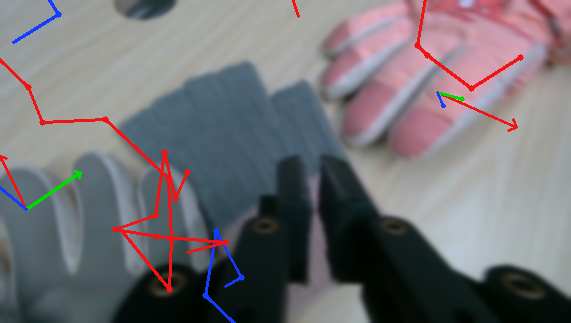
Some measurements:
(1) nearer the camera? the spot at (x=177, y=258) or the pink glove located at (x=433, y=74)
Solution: The spot at (x=177, y=258)
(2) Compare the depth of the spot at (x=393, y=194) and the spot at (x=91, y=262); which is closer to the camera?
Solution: The spot at (x=91, y=262)
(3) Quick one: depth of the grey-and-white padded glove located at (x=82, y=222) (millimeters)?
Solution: 133 mm
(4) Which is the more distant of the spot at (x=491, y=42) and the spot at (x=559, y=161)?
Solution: The spot at (x=559, y=161)
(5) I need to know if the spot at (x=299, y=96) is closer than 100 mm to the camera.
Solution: No
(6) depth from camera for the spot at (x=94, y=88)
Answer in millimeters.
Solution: 197 mm
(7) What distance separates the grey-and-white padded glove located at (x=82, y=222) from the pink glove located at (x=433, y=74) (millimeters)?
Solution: 192 mm
